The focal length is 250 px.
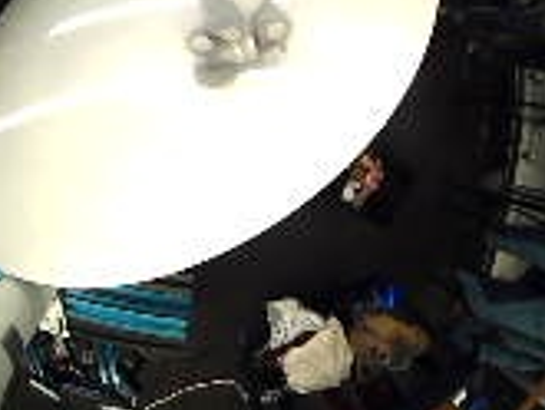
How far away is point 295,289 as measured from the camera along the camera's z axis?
119.8cm

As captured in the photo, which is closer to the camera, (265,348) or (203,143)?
(203,143)

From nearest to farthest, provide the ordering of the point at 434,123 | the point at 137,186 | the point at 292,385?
1. the point at 137,186
2. the point at 292,385
3. the point at 434,123

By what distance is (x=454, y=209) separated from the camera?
52.44 inches

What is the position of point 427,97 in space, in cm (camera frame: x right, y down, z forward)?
(84.3, -61.1, 112.7)

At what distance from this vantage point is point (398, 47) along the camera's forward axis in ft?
0.94

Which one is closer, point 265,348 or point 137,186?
point 137,186

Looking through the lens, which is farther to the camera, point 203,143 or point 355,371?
point 355,371

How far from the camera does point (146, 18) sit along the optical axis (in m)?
0.23

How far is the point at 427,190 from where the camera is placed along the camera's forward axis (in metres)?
1.26

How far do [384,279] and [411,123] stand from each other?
0.91m

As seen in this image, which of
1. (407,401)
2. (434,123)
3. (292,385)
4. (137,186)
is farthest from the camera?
(434,123)

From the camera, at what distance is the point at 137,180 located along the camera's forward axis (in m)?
0.28

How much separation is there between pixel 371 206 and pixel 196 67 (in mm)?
1068

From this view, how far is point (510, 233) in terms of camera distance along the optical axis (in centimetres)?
79.3

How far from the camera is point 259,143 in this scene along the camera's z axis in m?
0.29

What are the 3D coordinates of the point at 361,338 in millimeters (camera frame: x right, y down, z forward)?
(340, 543, 868)

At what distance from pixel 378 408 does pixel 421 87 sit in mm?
1787

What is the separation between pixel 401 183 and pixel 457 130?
2.269 ft

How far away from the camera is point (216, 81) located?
259 mm

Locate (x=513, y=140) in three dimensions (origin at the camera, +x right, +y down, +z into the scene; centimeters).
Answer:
(180.9, -50.9, 127.4)

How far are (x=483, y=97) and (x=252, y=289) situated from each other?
192.0cm

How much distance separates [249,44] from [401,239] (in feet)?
4.48
